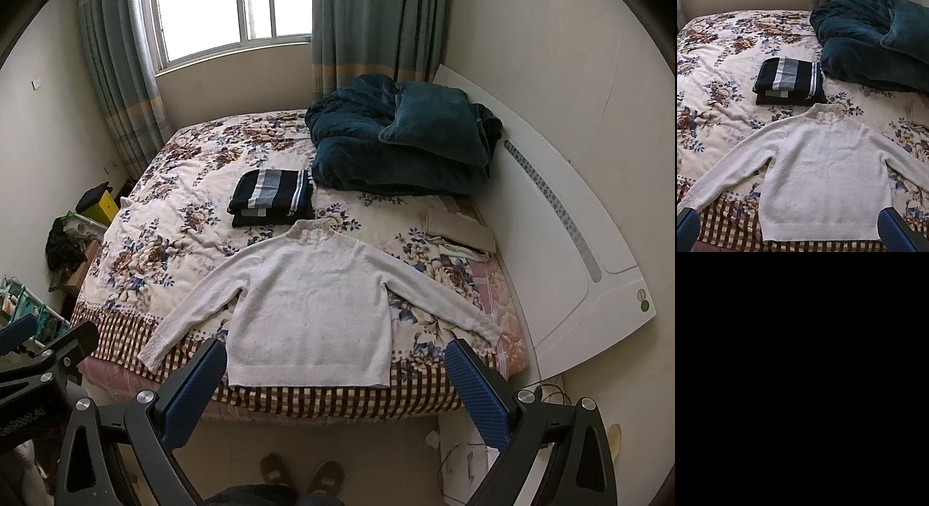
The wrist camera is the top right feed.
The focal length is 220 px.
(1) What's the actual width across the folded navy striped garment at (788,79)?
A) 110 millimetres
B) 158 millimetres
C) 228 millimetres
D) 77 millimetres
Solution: C
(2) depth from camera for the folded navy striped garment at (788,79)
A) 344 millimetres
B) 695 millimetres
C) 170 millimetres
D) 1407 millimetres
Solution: B
